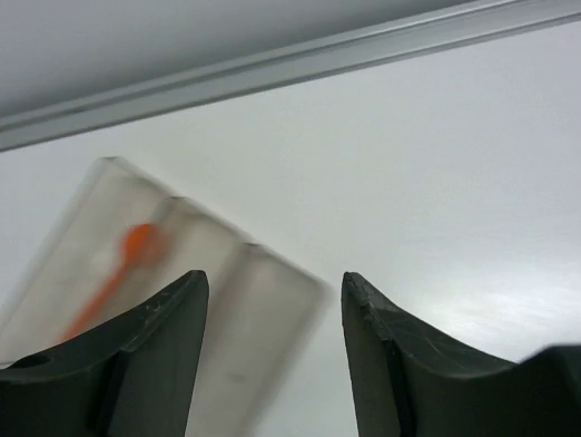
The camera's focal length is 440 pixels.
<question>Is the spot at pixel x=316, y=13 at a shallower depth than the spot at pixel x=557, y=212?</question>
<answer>no</answer>
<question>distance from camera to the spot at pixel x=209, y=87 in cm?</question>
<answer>~46 centimetres</answer>
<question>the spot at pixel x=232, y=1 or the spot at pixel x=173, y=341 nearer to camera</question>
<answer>the spot at pixel x=173, y=341</answer>
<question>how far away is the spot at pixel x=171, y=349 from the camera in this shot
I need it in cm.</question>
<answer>~11 centimetres</answer>
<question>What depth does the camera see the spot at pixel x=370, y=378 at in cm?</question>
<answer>~10 centimetres</answer>
